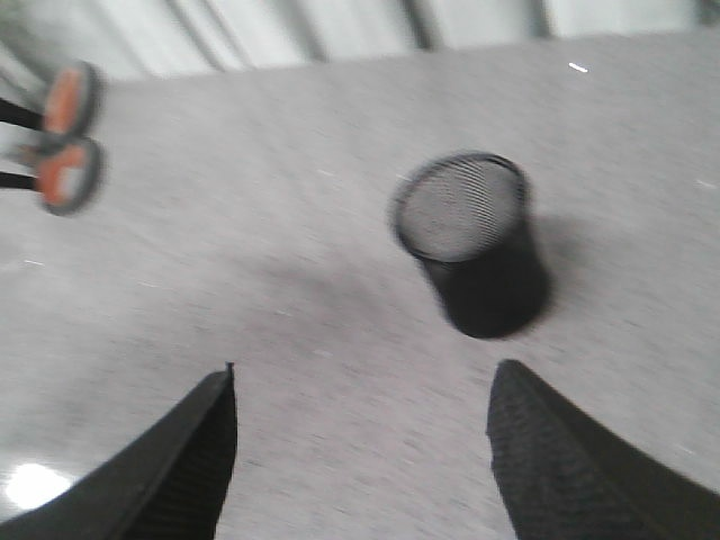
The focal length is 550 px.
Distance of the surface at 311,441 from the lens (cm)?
38.9
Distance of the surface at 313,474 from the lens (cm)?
37.3
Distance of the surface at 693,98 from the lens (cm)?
45.2
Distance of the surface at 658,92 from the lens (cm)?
47.1
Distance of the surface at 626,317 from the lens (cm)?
35.8
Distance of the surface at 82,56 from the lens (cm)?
96.4
